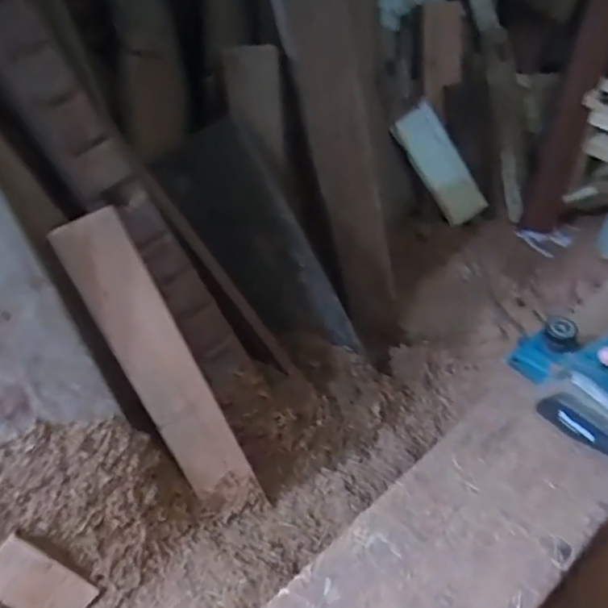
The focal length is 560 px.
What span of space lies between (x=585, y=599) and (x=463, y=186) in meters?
1.177

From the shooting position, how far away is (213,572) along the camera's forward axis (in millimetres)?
951

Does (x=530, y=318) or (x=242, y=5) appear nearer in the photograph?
(x=242, y=5)

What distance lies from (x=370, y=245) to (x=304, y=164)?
1.143ft

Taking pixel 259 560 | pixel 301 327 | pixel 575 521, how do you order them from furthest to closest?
pixel 301 327, pixel 259 560, pixel 575 521

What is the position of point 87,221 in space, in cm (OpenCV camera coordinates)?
(-33.7, -12.9, 86.4)

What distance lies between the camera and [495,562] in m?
0.635

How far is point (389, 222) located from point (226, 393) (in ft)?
2.651

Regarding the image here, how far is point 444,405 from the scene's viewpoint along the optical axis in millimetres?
1365

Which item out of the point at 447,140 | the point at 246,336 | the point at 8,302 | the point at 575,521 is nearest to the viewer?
the point at 575,521

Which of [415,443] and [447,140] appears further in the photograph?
[447,140]

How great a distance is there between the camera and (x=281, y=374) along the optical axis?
47.18 inches

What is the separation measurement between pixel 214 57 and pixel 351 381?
30.24 inches

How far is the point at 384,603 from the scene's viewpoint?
61.7cm

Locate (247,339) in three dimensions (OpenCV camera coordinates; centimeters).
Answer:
(-11.9, 7.6, 118.3)

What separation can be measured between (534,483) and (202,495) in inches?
23.89

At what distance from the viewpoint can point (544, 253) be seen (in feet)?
5.814

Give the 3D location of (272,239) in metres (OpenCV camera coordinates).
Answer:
(-0.069, -0.142, 1.228)

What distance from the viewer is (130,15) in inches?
51.21

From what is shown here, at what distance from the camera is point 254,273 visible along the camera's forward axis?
126.4 centimetres

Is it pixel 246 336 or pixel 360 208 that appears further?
pixel 360 208

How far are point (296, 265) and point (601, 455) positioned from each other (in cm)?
73.3

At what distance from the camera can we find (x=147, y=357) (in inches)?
38.23
